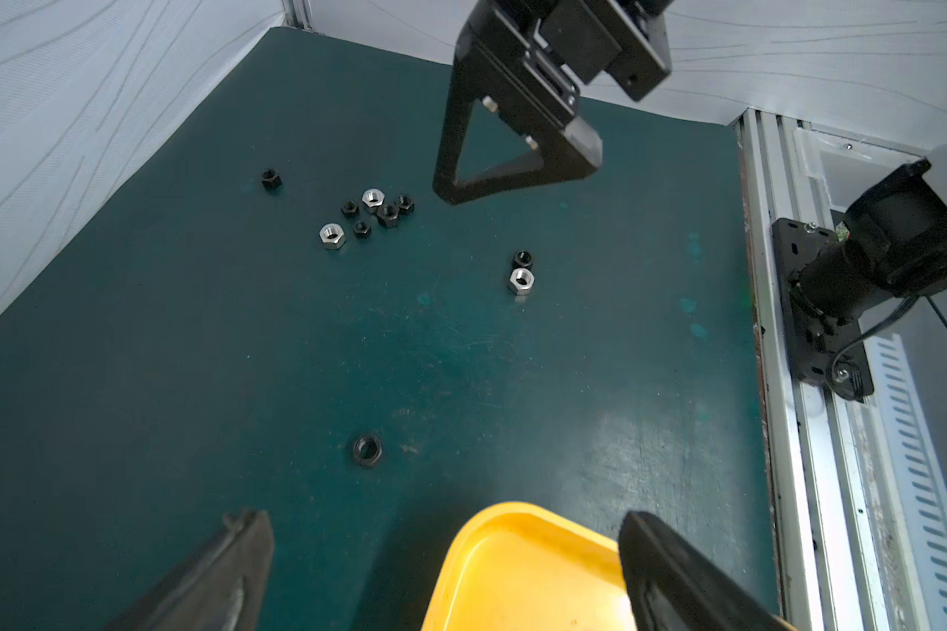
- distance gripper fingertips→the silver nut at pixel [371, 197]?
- Approx. 0.387 m
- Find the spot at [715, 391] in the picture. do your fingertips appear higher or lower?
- Lower
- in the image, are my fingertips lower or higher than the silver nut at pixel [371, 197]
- Lower
